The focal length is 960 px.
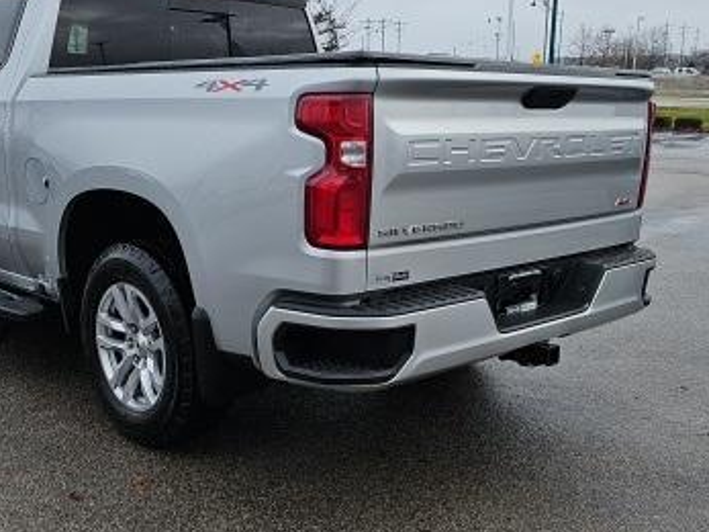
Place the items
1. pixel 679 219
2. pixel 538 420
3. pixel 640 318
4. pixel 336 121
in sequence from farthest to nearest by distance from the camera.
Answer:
pixel 679 219 > pixel 640 318 > pixel 538 420 > pixel 336 121

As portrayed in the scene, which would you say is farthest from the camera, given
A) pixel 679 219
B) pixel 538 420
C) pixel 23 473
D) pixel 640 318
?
pixel 679 219

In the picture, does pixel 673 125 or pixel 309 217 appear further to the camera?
pixel 673 125

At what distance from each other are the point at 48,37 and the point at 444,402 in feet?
8.37

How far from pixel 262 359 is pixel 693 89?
64.5 metres

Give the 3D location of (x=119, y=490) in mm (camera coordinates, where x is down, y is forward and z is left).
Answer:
(859, 3620, 903)

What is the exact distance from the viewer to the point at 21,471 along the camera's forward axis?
3.76 metres

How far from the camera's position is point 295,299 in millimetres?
3159

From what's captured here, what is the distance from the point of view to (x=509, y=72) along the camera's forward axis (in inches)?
139

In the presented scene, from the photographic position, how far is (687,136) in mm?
25530

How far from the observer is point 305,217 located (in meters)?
3.07

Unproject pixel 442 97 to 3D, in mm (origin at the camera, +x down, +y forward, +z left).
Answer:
(-561, 3239, -292)

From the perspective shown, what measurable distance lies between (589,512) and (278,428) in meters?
1.44

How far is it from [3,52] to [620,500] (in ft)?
11.7

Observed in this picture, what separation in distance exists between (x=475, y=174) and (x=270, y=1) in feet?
8.45

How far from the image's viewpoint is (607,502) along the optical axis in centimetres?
361

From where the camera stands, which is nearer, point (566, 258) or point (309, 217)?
point (309, 217)

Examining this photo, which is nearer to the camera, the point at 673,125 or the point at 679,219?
the point at 679,219

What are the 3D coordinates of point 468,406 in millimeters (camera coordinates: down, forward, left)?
(674, 4600, -548)

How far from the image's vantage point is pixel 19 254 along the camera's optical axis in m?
4.63

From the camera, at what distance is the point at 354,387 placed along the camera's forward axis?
313 cm

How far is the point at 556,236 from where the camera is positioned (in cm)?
390

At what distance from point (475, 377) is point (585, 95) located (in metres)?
1.69
